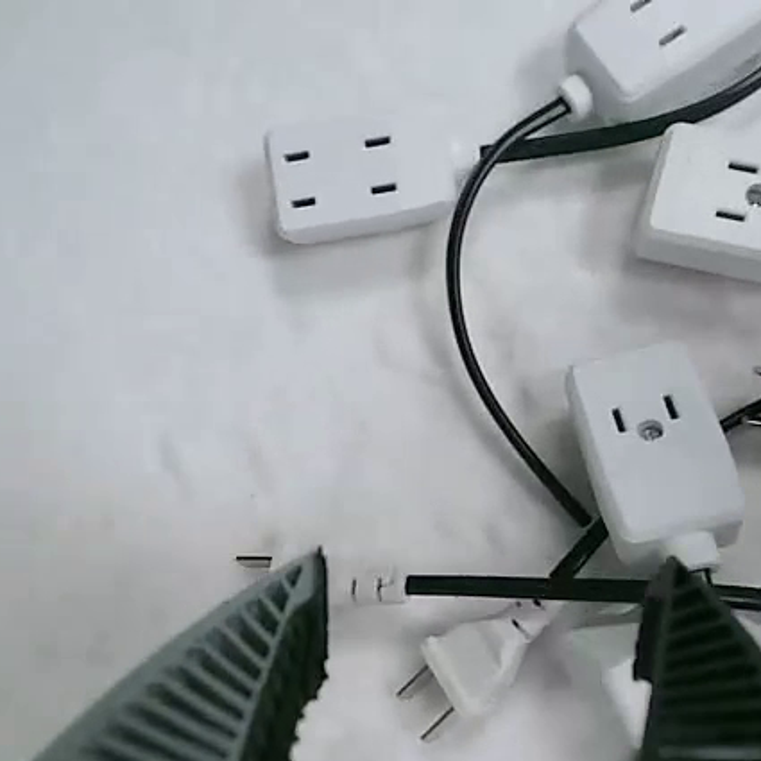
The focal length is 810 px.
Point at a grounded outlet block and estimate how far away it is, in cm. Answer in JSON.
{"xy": [652, 443], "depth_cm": 17.7}
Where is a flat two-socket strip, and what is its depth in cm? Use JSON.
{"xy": [355, 179], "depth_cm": 20.1}
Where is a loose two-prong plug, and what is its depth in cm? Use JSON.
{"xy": [471, 666], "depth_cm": 19.0}
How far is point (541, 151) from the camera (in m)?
0.195
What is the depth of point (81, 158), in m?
0.216
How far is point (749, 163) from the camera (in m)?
0.182
